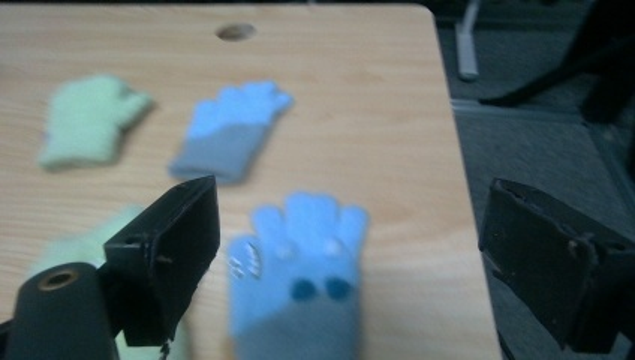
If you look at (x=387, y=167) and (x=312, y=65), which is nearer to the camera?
(x=387, y=167)

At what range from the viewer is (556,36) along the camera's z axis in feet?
5.06

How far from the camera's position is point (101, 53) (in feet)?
1.32

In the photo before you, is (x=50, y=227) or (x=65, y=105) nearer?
(x=50, y=227)

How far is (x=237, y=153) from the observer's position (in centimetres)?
24.6

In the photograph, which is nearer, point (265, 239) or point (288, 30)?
point (265, 239)

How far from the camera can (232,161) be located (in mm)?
241

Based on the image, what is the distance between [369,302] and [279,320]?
5.2cm

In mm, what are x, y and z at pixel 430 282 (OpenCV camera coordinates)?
(67, 60, 190)

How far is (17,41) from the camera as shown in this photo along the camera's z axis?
17.17 inches

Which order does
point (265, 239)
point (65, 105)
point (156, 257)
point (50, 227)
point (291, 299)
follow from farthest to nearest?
point (65, 105), point (50, 227), point (265, 239), point (291, 299), point (156, 257)

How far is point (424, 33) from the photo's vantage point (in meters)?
0.39

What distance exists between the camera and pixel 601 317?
61mm

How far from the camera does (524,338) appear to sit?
709 mm

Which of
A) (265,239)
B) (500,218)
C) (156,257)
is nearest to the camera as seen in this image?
(156,257)

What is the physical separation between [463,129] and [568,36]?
0.93 m

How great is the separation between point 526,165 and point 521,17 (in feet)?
3.68

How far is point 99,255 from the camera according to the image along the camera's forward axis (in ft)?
0.70

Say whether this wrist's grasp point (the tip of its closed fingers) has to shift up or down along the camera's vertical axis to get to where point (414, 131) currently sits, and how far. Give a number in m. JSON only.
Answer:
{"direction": "up", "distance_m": 0.048}

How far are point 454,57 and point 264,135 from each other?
144.0cm

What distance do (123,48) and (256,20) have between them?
0.571 ft

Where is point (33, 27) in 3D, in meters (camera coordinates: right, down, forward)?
(-0.404, -0.217, 0.463)

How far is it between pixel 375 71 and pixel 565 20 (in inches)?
74.99

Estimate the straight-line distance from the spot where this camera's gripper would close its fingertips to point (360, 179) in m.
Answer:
0.14

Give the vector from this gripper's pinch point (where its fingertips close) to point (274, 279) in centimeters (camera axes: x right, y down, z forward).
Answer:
(-3.3, 5.0, 7.3)

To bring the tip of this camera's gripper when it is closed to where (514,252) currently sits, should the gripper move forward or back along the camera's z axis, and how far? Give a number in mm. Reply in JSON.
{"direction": "back", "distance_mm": 34}

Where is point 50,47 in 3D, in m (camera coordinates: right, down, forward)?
(-0.347, -0.172, 0.420)
